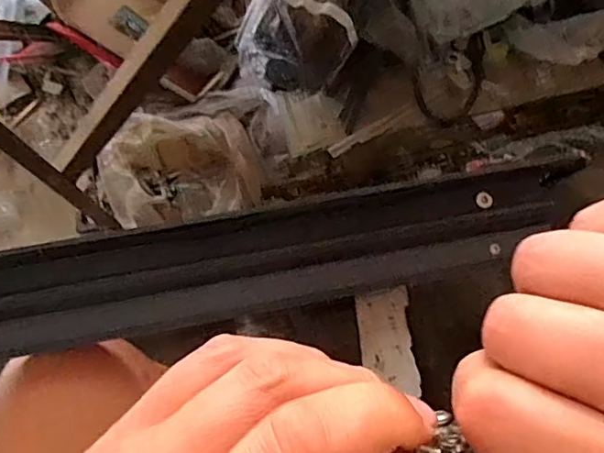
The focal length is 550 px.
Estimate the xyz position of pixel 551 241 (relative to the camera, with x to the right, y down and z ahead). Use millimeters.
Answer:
(74, 4, 159)

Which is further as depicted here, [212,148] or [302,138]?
[212,148]

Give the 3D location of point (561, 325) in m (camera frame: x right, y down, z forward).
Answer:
(0.070, 0.027, 0.145)

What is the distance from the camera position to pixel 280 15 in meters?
0.633

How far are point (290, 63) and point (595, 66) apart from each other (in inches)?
17.93

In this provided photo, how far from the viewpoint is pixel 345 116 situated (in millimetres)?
745

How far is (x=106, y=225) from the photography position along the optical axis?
0.916 metres

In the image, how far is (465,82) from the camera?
76.0 centimetres

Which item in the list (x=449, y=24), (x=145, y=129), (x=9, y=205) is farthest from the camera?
(x=9, y=205)

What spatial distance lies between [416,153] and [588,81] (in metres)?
0.296

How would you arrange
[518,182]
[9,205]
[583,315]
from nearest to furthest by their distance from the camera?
1. [583,315]
2. [518,182]
3. [9,205]

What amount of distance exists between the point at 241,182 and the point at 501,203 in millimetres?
586

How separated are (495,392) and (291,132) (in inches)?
25.47

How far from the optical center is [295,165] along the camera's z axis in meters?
0.950

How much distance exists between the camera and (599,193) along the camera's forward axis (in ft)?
3.283

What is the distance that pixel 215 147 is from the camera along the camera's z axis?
0.884 metres

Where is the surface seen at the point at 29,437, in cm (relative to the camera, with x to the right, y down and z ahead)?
(-18.6, 14.5, 38.6)

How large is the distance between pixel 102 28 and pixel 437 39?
591mm

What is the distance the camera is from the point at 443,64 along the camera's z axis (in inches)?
29.68

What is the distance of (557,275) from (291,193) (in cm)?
81.2

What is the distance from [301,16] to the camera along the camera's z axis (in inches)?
25.05

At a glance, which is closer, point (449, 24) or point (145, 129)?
point (449, 24)

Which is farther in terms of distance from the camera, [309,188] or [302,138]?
[309,188]
